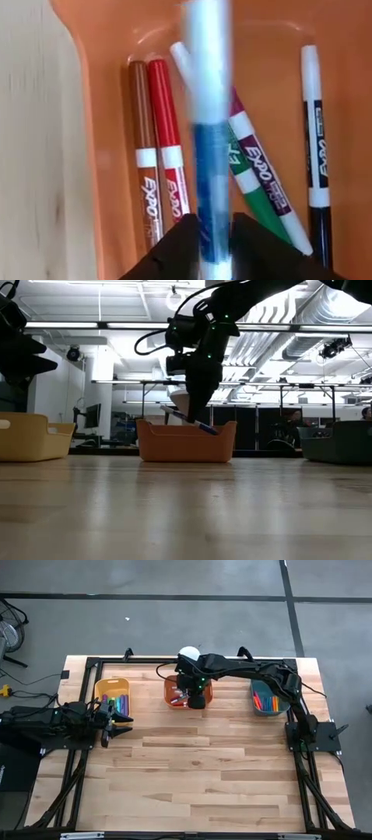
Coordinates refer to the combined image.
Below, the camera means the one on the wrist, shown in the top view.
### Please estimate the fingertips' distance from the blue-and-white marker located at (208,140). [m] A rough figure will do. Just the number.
0.03

